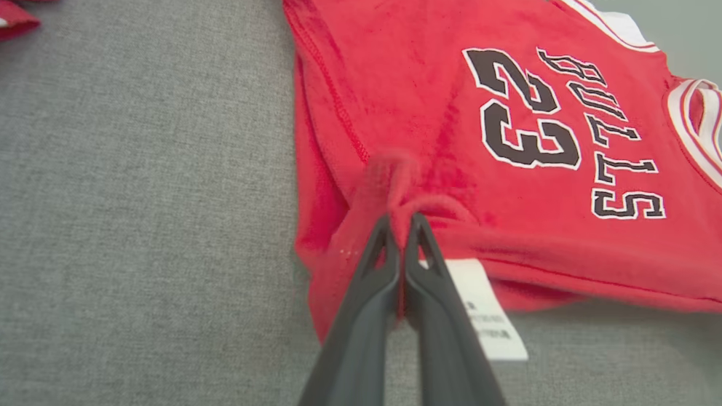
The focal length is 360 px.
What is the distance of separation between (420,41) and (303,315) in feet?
0.61

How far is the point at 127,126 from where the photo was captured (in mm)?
162

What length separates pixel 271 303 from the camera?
153mm

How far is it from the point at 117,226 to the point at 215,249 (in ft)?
0.13

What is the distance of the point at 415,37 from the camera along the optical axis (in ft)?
0.77

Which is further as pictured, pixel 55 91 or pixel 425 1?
pixel 425 1

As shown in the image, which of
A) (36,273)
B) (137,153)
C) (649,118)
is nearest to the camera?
(36,273)

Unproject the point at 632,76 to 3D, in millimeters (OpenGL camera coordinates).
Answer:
(250, 117, -304)

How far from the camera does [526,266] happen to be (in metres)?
0.15

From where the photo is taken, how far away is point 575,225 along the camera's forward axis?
21.3cm

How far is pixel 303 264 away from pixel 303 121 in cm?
7.3

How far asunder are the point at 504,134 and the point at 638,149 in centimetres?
13.3

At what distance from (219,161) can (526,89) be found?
0.21 m

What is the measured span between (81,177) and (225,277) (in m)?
0.07

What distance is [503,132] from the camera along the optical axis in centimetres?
21.9

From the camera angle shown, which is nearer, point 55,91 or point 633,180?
point 55,91

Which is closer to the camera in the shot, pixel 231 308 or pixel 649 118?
pixel 231 308

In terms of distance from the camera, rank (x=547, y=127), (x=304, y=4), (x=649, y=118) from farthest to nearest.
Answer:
(x=649, y=118) > (x=547, y=127) > (x=304, y=4)

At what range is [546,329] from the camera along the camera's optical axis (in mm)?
186

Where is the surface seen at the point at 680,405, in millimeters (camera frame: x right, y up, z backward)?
(201, -129, -201)

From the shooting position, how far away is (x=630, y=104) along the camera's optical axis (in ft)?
0.94

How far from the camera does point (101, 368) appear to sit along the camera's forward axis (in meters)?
0.13

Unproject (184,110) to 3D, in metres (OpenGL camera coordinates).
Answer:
(-0.083, 0.043, -0.171)
